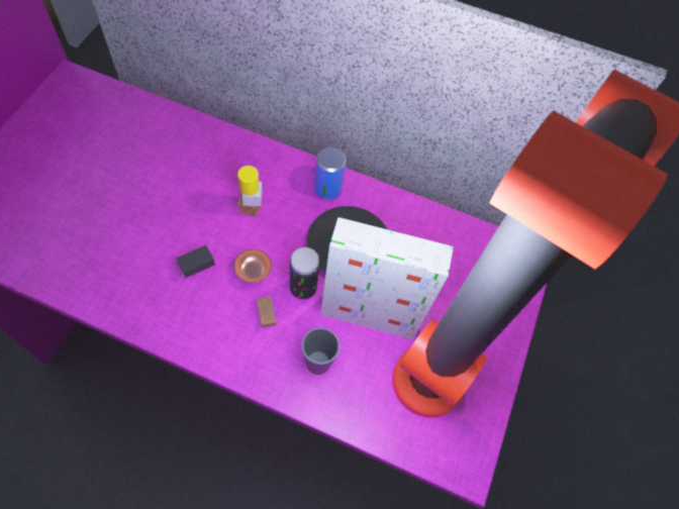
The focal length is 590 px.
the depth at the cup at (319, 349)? That's 1.20 m.
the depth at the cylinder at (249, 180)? That's 1.24 m.
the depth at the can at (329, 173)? That's 1.29 m.
